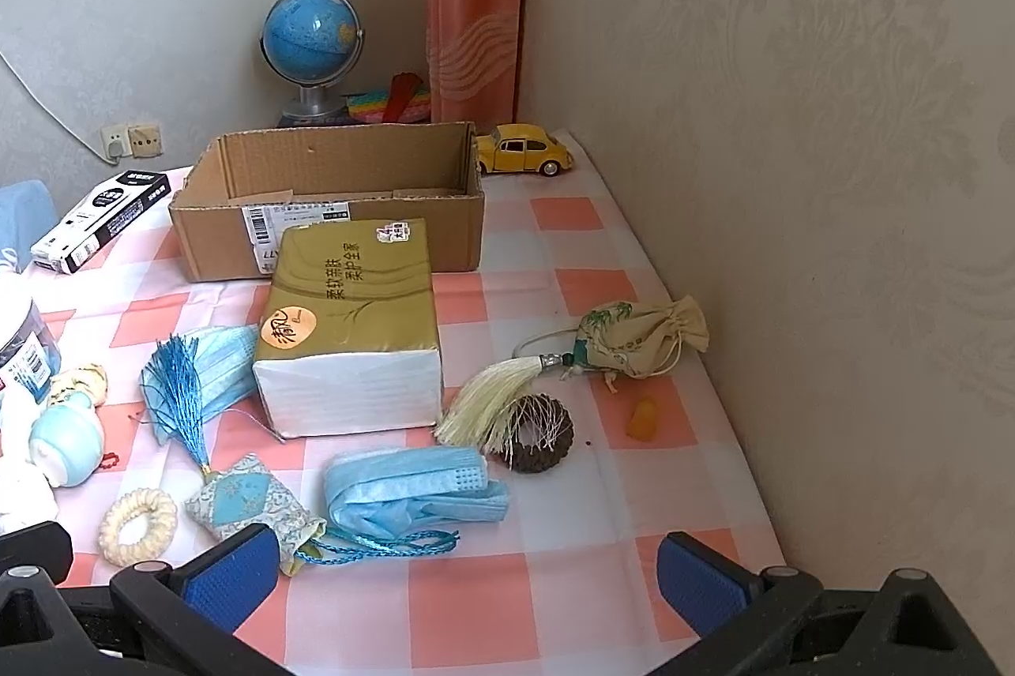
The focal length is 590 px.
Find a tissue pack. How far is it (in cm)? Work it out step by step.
Pixel: (347, 335)
Edge pixels: (260, 333), (436, 321)
Size in the image = √((436 − 260)² + (333 − 321)²) = 176 px
True size ≈ 9.2 cm
Distance = focal length × true size / size in the image = 590 × 9.2 / 176 = 30.8 cm
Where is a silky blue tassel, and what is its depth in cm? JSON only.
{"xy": [172, 363], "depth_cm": 31.2}
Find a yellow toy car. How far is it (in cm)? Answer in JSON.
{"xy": [514, 145], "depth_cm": 52.4}
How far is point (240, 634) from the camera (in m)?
0.236
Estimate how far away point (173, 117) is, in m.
1.201
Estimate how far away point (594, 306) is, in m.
0.401
